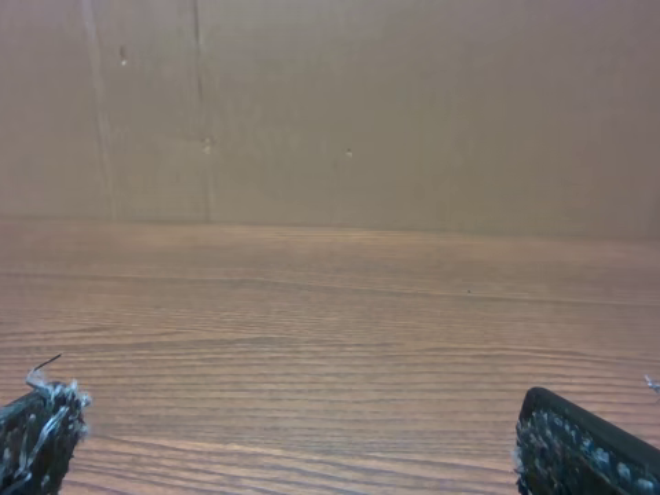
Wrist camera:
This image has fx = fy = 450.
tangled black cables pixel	not in this picture
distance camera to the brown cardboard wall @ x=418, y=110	569 mm
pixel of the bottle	not visible
